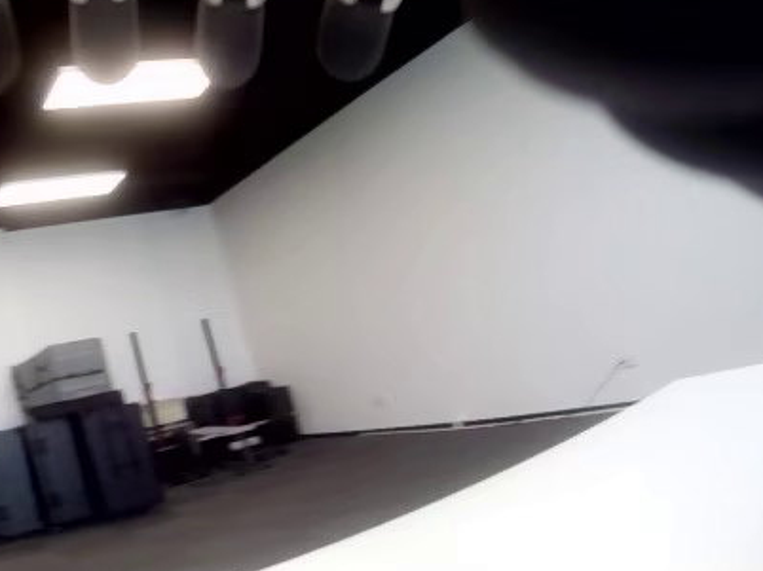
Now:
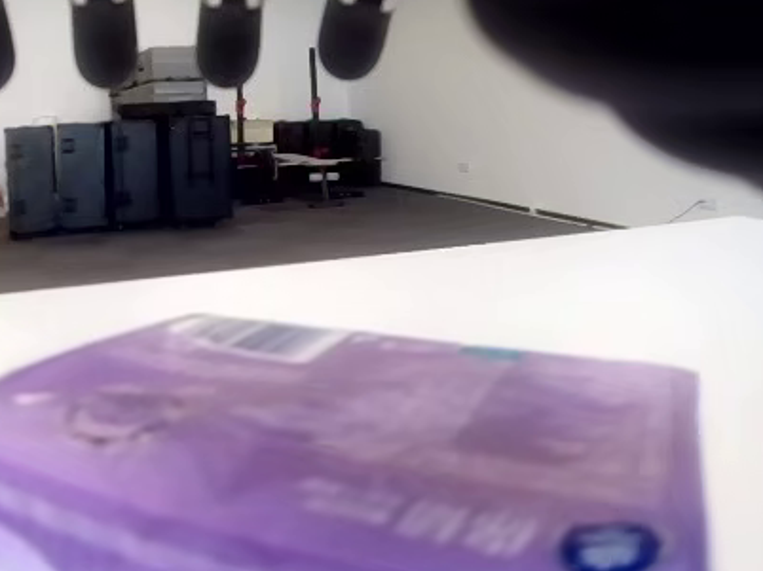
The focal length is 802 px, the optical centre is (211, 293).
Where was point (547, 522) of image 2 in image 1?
out of view
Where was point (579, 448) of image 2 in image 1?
out of view
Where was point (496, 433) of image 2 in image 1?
out of view
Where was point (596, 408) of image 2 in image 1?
out of view
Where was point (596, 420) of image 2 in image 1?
out of view
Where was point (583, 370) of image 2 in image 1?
out of view
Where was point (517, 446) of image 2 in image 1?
out of view
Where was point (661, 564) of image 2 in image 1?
out of view
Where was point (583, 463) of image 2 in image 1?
out of view
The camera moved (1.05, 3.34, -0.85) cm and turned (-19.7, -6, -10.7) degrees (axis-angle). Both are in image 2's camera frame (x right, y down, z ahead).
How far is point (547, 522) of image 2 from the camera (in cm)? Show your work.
In image 1: out of view, so can't triangulate
Estimated depth ≈ 7.9 cm
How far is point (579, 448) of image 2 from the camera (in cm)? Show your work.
In image 1: out of view, so can't triangulate
Estimated depth ≈ 9.6 cm
